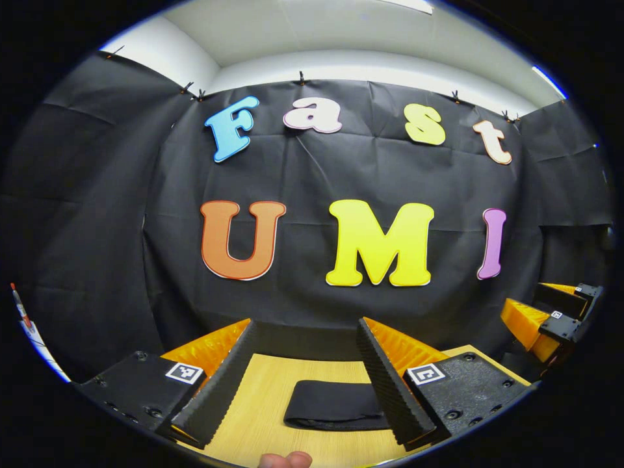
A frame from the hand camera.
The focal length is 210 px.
The camera is separated from pixel (477, 262) by 569 mm.
The z-distance from the camera to the black cloth wall near (314, 259) is 605 mm.
Pixel (352, 344) lies at roughly 577 mm from the camera.
Straight-line distance, the black cloth wall near (314, 259) to pixel (202, 331): 516 mm.
The vector from pixel (303, 265) to pixel (380, 243) has a length of 243 mm.
Seen from the camera, pixel (266, 284) lies at a depth of 608 mm.
The z-distance from the camera to pixel (303, 265) is 605 mm.
From the viewpoint of this photo, pixel (459, 347) is 565 mm away.
